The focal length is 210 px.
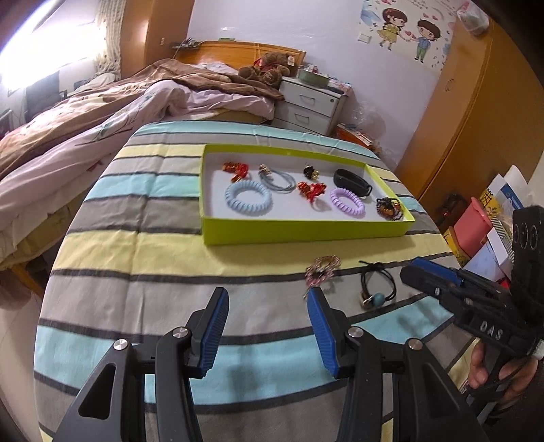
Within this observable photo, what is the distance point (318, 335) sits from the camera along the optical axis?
0.091 metres

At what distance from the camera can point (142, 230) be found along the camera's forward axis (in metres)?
0.176

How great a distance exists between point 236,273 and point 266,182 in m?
0.141

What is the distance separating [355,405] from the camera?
0.138 feet

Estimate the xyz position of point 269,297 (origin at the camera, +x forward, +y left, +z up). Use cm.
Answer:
(16.8, 0.1, -4.9)

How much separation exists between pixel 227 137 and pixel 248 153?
110 millimetres

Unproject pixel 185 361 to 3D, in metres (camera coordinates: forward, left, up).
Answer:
(0.065, 0.032, -0.047)

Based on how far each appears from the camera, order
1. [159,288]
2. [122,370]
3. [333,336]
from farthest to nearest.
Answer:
1. [159,288]
2. [333,336]
3. [122,370]

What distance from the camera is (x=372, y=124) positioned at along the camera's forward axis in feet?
4.479

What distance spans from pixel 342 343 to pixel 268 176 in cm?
24.8

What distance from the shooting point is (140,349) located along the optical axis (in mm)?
67

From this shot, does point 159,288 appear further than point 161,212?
No

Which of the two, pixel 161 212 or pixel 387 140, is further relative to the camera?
pixel 387 140

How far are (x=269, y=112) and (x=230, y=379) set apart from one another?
1337 mm

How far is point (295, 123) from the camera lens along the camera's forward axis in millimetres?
1236

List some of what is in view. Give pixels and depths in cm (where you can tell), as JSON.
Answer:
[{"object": "black band", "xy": [352, 179]}, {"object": "dark beaded bracelet", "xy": [389, 208]}, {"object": "light blue coil ring", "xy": [248, 198]}, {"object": "turquoise bead", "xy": [378, 300], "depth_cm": 17.4}, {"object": "purple coil ring", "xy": [346, 201]}, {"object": "striped cloth", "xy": [142, 251], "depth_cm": 16.3}]

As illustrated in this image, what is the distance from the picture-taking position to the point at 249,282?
0.173m

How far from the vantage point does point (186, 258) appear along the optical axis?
0.172 metres
